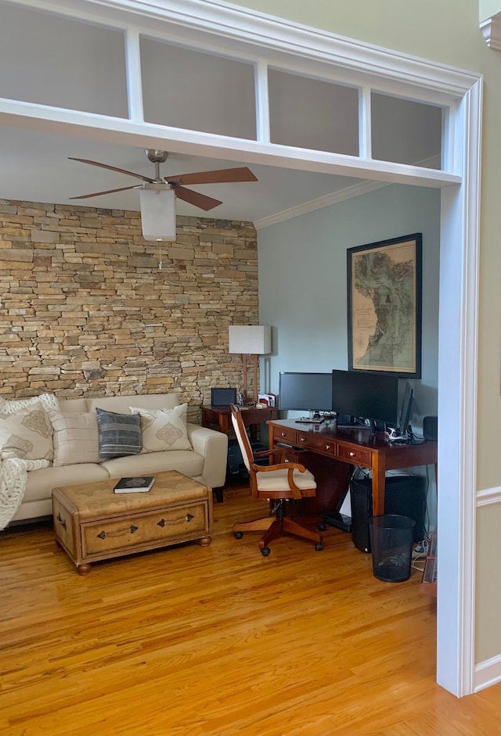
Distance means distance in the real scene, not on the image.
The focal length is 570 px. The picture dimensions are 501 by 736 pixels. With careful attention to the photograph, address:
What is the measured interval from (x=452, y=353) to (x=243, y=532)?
2.43m

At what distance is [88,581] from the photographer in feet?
11.5

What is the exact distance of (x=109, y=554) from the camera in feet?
12.1

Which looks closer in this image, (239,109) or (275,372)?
(239,109)

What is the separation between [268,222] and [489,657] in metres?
4.41

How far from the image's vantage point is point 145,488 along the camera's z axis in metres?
3.89

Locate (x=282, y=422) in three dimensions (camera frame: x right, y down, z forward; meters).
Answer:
(0.27, 0.46, 4.71)

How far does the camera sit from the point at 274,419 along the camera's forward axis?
5492 mm

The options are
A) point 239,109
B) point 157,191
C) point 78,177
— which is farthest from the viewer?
point 78,177

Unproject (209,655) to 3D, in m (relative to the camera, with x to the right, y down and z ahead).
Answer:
(-0.19, 1.35, 2.67)

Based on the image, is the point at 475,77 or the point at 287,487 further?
the point at 287,487

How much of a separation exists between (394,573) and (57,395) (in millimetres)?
3297

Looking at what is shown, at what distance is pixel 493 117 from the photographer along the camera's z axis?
90.2 inches

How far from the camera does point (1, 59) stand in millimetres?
2441

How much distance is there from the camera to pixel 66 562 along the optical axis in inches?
149

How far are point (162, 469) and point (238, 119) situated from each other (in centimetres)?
278

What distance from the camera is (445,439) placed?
2.36m

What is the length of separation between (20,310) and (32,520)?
1819 millimetres

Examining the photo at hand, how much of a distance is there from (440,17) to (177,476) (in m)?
3.31

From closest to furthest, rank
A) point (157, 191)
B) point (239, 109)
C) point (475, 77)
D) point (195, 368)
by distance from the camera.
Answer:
point (475, 77), point (239, 109), point (157, 191), point (195, 368)

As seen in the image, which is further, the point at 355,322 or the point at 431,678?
the point at 355,322

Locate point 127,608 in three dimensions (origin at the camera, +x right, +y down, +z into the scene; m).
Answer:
(-0.69, 1.34, 3.15)

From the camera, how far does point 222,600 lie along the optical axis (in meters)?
3.20
